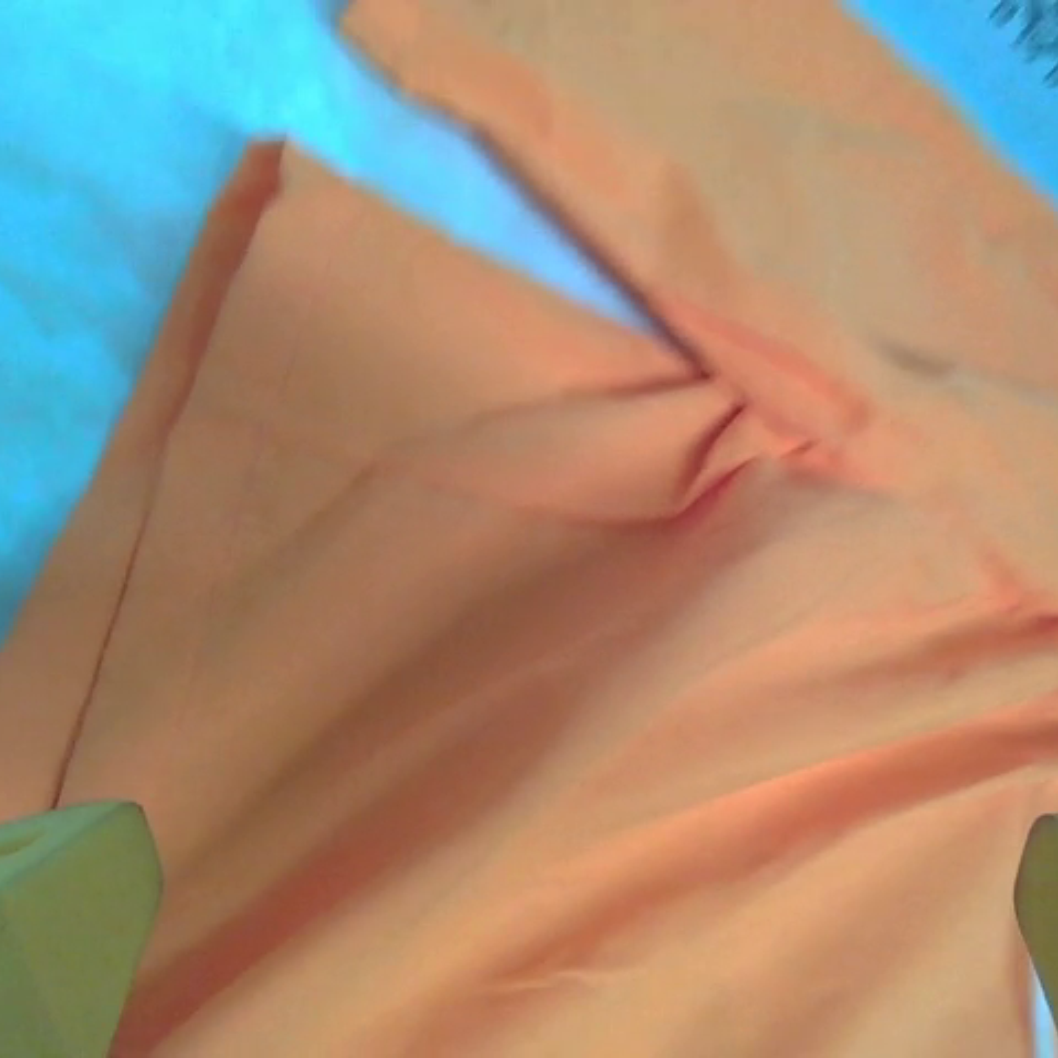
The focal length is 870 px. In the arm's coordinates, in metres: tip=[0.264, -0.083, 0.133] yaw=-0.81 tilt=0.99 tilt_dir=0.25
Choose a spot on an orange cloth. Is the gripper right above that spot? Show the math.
Orange cloth: pixel (574, 684)
Spot straight below the gripper: (243, 854)
Offset right in the picture ≈ 0.079 m
Offset up in the picture ≈ 0.045 m
Picture right, in the arm's axes = (cos(yaw), sin(yaw)) = (cos(-0.81), sin(-0.81)) = (0.689, -0.724)
Picture up, in the arm's axes = (-sin(yaw), cos(yaw)) = (0.724, 0.689)
Move = offset right × picture right + offset up × picture up = 0.079 × (0.689, -0.724) + 0.045 × (0.724, 0.689) = (0.087, -0.026) m
Target = tip + move = (0.264, -0.083) + (0.087, -0.026) = (0.351, -0.109) m
Length of the move = √(0.087² + (-0.026)²) = 0.091 m
Lined up (within 0.02 m)? 0.091 ≥ 0.02, so no
